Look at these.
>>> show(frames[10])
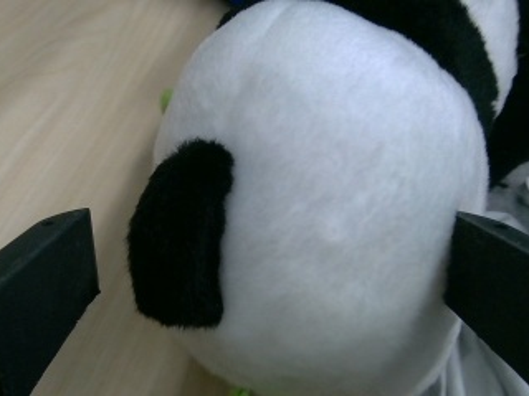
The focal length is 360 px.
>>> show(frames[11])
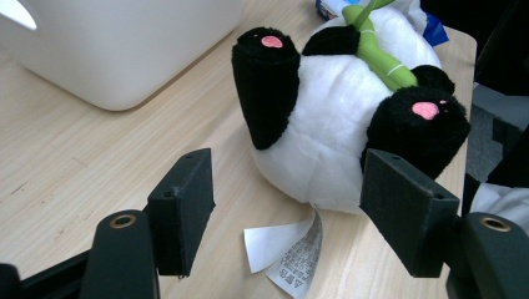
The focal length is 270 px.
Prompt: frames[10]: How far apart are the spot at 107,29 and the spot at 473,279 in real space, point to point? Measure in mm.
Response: 260 millimeters.

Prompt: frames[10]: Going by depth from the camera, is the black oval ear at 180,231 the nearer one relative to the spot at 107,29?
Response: Yep.

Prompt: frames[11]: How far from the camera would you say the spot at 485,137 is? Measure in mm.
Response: 1275 millimeters.

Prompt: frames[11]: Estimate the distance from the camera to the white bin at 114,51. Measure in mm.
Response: 221 millimeters.

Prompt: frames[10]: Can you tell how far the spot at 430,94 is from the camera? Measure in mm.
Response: 105 millimeters.

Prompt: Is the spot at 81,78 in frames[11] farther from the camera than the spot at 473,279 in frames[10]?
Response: Yep.

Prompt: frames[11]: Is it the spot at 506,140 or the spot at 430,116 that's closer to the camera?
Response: The spot at 430,116.

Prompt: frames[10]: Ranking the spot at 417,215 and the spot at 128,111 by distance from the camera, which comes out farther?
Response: The spot at 128,111.

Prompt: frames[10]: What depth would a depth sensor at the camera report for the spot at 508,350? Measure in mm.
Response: 77 millimeters.

